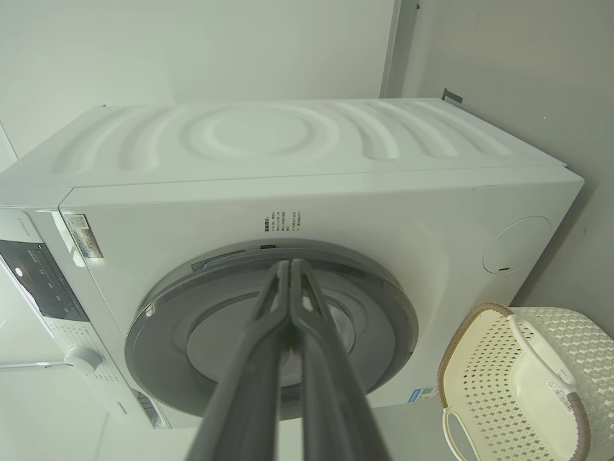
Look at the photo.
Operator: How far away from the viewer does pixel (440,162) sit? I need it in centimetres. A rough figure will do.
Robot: 46 cm
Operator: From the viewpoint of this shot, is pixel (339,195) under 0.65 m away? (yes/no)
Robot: Yes
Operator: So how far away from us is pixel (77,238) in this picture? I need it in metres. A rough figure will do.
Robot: 0.35 m
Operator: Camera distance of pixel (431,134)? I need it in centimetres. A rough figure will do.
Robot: 55 cm
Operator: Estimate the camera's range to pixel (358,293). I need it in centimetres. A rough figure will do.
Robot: 44 cm
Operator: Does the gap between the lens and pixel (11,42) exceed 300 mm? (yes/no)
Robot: Yes
